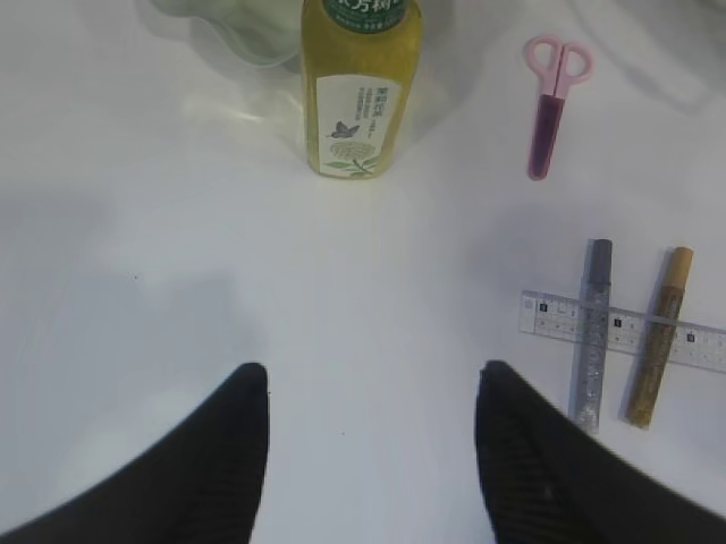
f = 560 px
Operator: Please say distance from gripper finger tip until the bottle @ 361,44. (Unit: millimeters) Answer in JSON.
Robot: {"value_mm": 194}
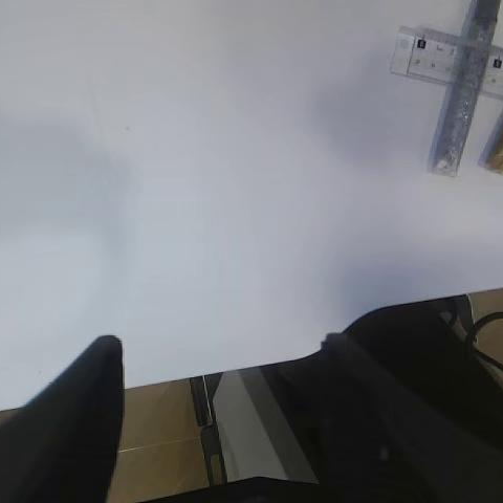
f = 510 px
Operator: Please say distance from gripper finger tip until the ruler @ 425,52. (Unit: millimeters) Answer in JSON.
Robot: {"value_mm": 287}
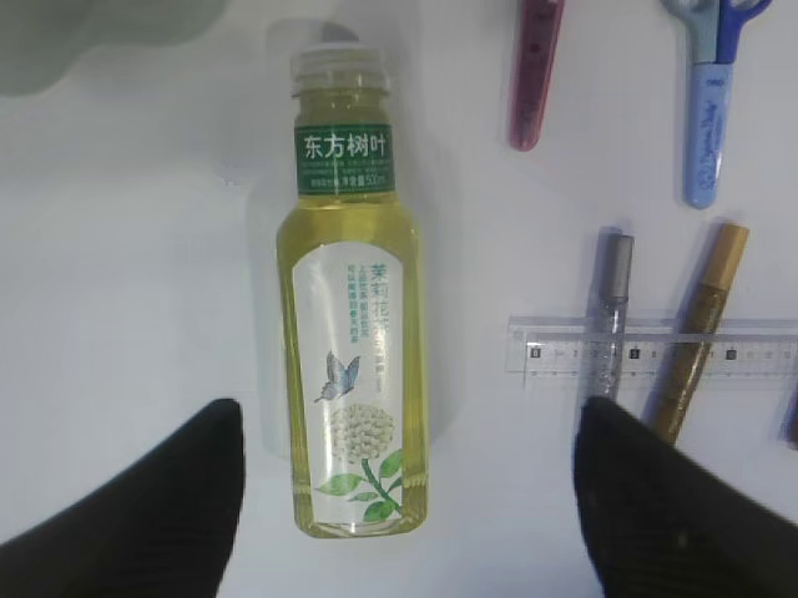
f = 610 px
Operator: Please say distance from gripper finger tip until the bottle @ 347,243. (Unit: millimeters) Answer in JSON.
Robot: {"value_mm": 127}
